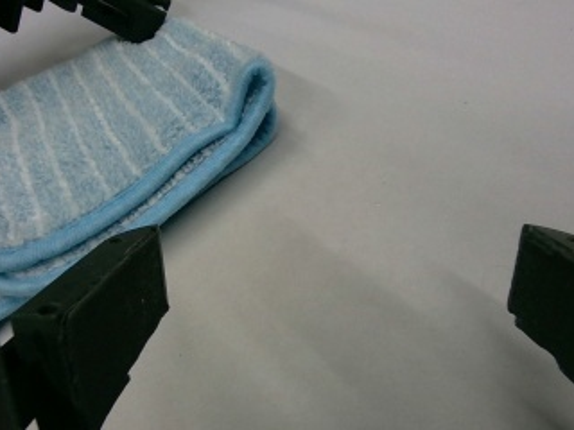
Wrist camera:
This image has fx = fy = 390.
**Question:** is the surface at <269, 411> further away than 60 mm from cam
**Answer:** Yes

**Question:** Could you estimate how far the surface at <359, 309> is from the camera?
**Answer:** 124 mm

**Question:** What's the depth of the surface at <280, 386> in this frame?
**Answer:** 118 mm

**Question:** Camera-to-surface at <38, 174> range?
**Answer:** 173 mm

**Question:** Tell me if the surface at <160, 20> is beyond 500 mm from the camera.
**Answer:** No

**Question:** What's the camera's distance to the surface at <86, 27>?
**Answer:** 302 mm

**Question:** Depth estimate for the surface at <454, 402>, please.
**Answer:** 103 mm

